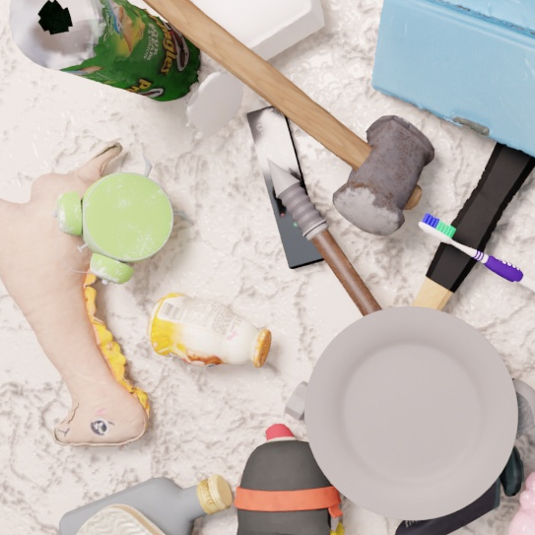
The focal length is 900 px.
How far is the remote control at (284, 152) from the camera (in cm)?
83.6
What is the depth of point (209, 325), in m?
0.799
